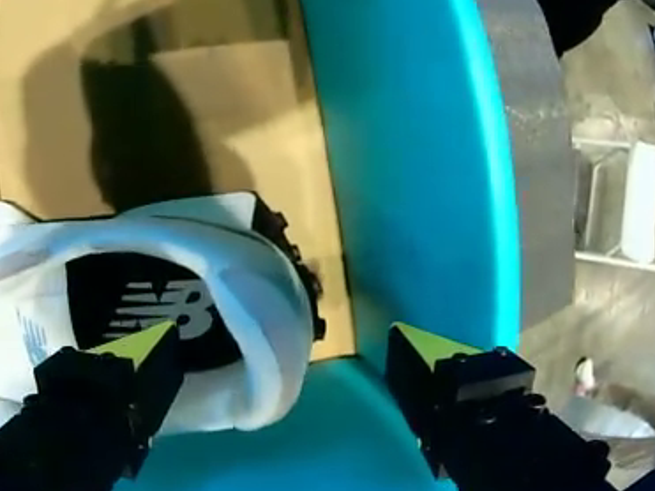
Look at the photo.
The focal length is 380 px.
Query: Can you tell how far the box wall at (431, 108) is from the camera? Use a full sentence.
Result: From the viewpoint of this photo, the box wall at (431, 108) is 0.112 m away.
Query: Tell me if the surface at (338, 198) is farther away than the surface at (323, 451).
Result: yes
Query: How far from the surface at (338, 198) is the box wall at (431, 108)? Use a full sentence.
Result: The distance of the box wall at (431, 108) from the surface at (338, 198) is about 0.108 m.
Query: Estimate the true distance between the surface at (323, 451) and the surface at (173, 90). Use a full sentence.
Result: The distance separating the surface at (323, 451) and the surface at (173, 90) is roughly 0.202 m.
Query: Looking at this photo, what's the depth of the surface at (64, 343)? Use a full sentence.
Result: The range from the camera to the surface at (64, 343) is 0.102 m.
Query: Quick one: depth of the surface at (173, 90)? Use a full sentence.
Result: Measured from the camera, the surface at (173, 90) is 0.185 m away.
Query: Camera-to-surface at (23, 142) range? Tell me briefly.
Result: The surface at (23, 142) sits 0.161 m from the camera.
